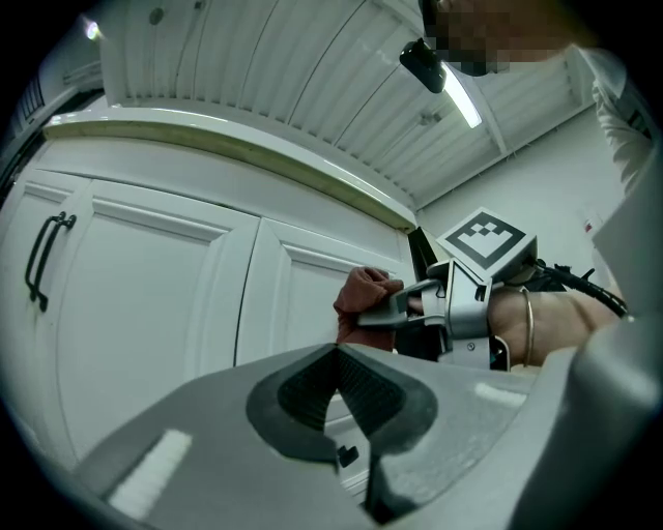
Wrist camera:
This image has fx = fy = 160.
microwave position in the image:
no microwave in this image
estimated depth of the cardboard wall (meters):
not visible
